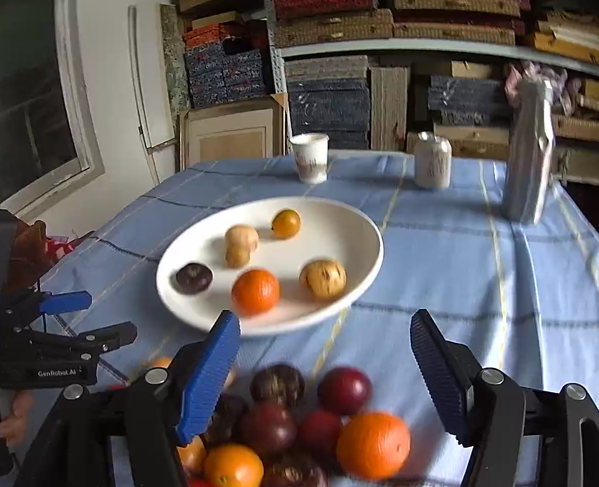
- lens-to-spot at column 391, row 117 distance: 1.276 metres
- the spot at column 425, row 65 / the spot at column 391, row 117 distance: 0.303 metres
- distant one of the spot at column 253, row 204, the spot at column 155, row 63: the spot at column 155, row 63
- Euclidean distance the spot at column 416, row 71 to the spot at column 155, row 63: 1.340 metres
- the spot at column 300, row 321 depth: 0.240 metres
- depth at the spot at column 416, row 71: 1.185 metres
- camera depth of the spot at column 276, row 473: 0.154 metres
- the spot at column 425, row 65 z-depth: 1.144 metres
